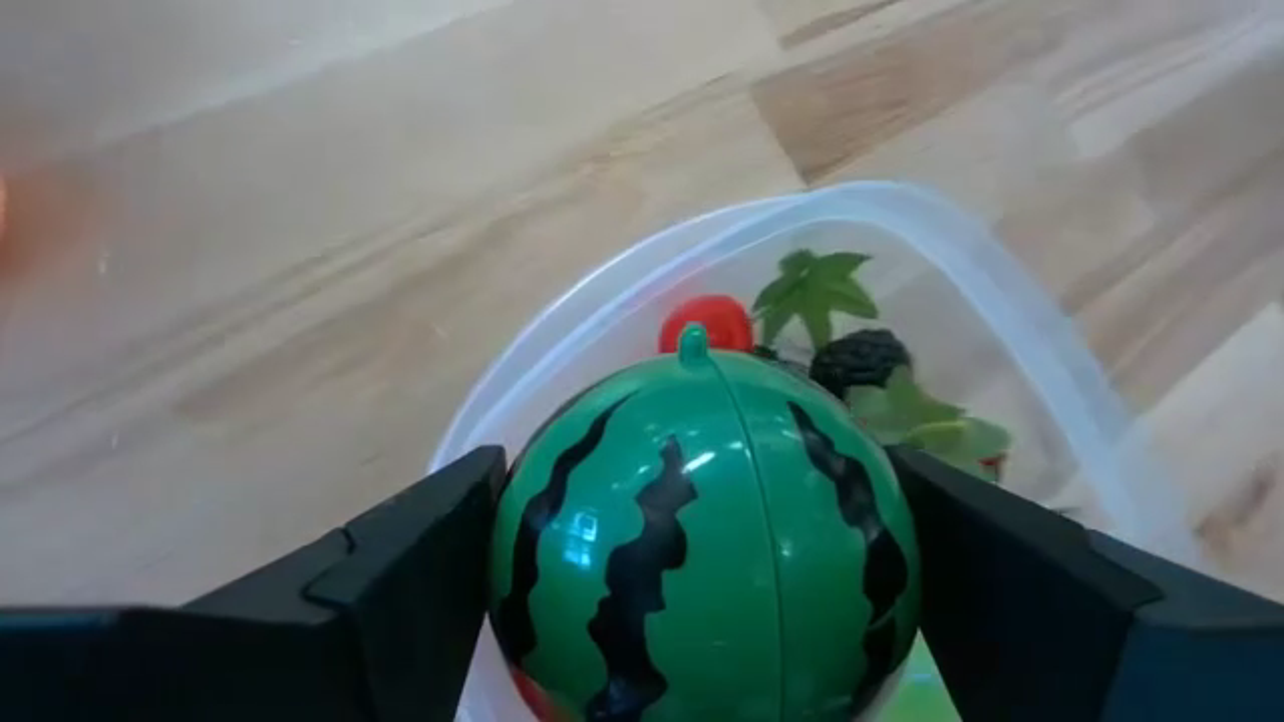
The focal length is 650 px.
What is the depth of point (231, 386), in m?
0.157
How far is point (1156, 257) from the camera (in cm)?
25.1
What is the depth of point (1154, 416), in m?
0.238
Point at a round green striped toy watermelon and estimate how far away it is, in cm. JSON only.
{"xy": [707, 552], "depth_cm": 7.3}
